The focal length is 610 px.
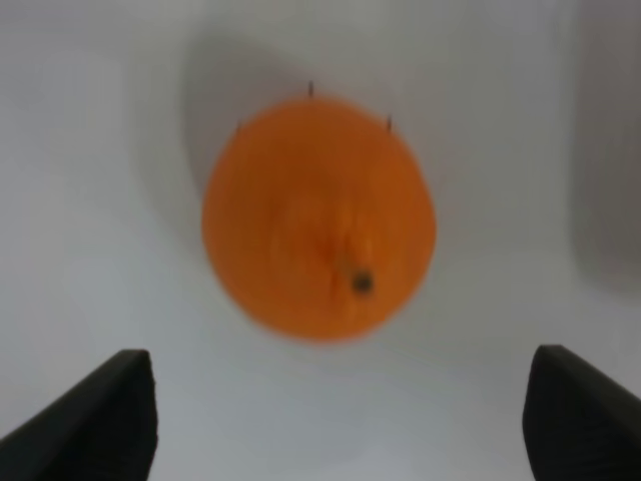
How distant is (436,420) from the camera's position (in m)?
0.280

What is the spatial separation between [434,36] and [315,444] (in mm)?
183

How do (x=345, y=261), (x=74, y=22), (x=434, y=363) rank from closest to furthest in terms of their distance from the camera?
(x=345, y=261) < (x=74, y=22) < (x=434, y=363)

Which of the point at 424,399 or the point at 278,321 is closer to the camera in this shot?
the point at 278,321

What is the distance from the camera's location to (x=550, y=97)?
0.243m

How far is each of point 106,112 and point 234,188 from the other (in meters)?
0.075

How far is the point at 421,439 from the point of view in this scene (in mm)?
282

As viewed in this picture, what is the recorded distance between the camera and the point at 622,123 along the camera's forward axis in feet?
0.812

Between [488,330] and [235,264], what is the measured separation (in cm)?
12.8

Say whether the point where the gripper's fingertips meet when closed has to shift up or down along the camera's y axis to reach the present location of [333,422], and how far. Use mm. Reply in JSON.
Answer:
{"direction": "down", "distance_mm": 51}

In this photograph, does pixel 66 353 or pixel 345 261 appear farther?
pixel 66 353

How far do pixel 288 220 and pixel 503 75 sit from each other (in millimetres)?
114

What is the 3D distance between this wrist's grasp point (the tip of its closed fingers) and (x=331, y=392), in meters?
0.154

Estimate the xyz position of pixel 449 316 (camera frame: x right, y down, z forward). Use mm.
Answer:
(54, 31, 266)

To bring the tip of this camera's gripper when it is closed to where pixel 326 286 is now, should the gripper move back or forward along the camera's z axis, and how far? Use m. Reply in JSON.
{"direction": "forward", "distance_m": 0.060}

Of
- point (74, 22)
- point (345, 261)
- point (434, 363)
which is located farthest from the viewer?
point (434, 363)

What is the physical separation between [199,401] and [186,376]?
1.3cm

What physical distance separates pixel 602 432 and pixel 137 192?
0.647 feet

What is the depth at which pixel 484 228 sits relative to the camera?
10.10 inches

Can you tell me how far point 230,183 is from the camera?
198mm

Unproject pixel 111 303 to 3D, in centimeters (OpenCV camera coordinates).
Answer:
(-9.0, 2.5, 25.6)

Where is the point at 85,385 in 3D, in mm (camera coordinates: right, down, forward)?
(-41, 24, 103)

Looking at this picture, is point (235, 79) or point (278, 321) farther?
point (235, 79)

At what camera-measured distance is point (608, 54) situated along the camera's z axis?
0.786 feet

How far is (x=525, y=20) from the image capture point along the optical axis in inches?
9.24

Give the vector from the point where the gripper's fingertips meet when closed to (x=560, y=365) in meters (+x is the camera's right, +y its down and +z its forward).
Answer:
(0.039, -0.008, -0.014)

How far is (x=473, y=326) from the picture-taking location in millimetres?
268
